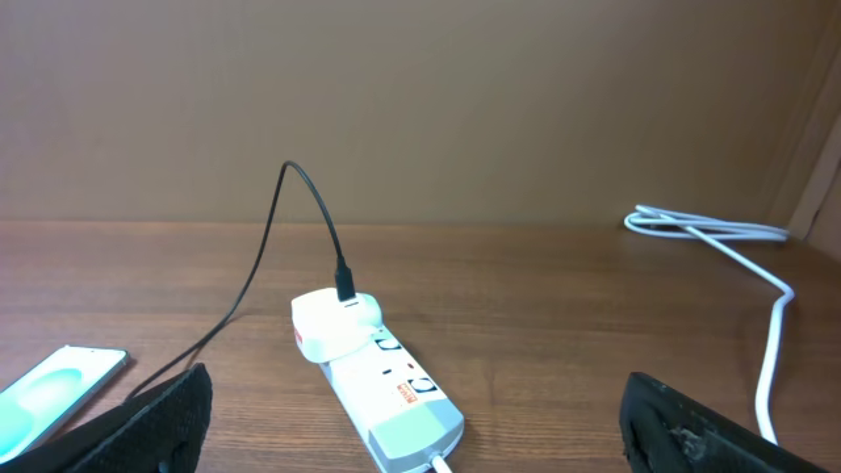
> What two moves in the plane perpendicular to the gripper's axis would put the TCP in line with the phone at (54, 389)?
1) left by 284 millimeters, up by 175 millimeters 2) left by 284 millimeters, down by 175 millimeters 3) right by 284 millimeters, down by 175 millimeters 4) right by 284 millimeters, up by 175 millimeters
2)
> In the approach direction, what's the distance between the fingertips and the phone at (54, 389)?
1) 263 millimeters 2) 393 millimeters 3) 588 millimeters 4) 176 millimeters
4)
